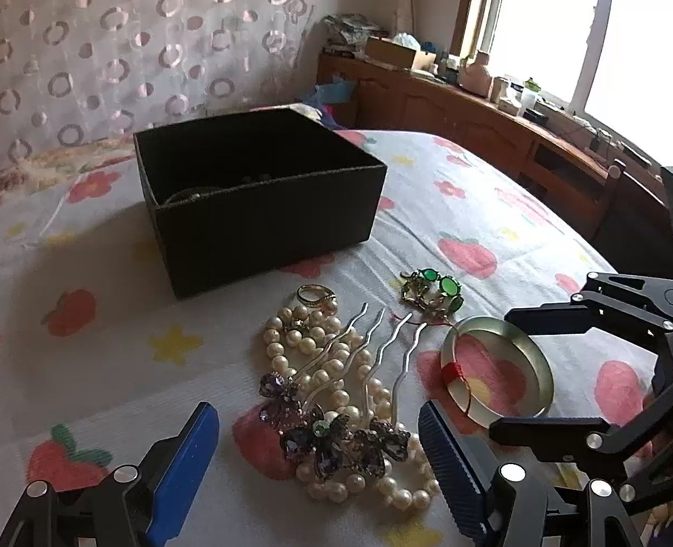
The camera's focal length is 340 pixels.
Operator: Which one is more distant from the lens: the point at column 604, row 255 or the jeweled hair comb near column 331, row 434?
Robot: The point at column 604, row 255
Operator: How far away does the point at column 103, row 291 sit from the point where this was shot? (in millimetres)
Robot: 158 millimetres
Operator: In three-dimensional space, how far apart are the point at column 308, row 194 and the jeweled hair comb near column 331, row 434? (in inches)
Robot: 4.5 inches
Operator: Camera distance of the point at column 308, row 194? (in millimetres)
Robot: 167 millimetres
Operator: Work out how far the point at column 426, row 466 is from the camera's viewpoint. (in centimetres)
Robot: 11.5 centimetres
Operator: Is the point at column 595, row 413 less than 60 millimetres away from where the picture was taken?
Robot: No
